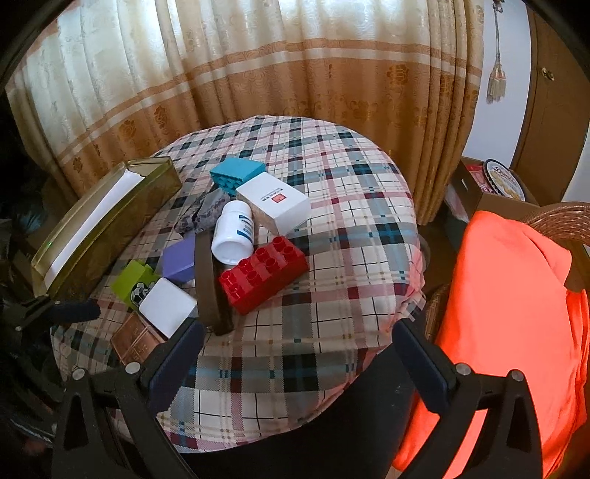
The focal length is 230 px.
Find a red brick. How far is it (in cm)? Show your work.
Pixel: (264, 275)
Endpoints: (227, 299), (298, 249)
Size in the image = √((298 - 227)² + (299 - 249)²) = 87 px
Real size ≈ 6.3 cm
Depth = focal length · real size / size in the image = 230 · 6.3 / 87 = 16.7 cm
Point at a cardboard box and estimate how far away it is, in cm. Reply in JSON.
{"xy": [476, 192], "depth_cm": 60.5}
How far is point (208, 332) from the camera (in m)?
0.151
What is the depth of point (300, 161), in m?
0.289
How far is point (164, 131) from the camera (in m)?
0.578
